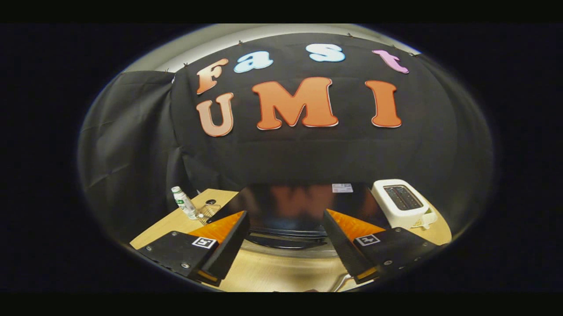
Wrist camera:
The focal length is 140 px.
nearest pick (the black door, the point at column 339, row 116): Not in this picture.
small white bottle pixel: column 184, row 202
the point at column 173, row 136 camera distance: 86.2 centimeters.
